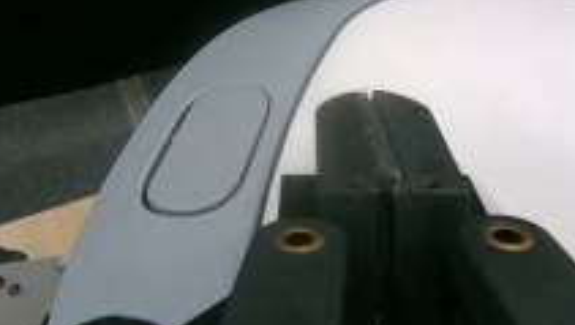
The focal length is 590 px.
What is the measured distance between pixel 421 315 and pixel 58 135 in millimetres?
1432

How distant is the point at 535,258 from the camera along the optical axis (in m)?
0.066

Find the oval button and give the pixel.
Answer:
[205, 146]

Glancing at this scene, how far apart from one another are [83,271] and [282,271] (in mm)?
62

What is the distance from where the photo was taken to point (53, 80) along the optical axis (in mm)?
1303

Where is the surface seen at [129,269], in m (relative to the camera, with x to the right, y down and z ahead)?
(-0.028, 0.019, 0.109)

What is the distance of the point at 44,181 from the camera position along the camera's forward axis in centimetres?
130.8

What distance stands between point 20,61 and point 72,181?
0.903 feet

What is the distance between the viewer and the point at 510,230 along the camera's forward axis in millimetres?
72

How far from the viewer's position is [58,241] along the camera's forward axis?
43.0 centimetres

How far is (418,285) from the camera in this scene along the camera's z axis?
0.082 meters

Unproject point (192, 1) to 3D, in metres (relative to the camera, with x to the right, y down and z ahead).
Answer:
(-0.204, -0.348, 1.258)

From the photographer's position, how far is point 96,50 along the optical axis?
4.202 ft

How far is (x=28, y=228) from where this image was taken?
0.439 m
